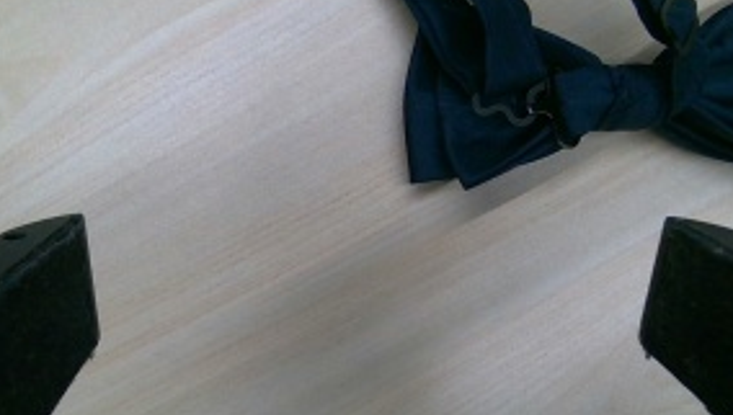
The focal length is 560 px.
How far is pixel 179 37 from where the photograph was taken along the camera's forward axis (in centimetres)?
16.9

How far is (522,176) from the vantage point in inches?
6.59

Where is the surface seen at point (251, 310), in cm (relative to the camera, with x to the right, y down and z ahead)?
(-3.4, 3.0, 16.1)

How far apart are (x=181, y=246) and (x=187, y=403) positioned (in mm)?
46

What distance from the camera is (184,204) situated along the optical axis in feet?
0.538

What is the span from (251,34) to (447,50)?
0.059 metres

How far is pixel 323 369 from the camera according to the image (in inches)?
6.30

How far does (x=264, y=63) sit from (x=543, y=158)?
0.281ft

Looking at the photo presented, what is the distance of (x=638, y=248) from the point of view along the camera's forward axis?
0.166m

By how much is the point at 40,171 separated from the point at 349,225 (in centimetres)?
9.5

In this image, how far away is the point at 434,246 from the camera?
0.164 meters

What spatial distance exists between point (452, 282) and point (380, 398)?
39 mm

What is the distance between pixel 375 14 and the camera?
0.171 m

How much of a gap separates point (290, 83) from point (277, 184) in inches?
1.20

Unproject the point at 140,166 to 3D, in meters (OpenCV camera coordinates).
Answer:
(-0.068, -0.012, 0.165)

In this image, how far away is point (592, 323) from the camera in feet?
0.535

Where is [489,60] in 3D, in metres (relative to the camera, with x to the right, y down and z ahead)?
(0.031, -0.037, 0.147)

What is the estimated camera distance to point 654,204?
0.167 meters
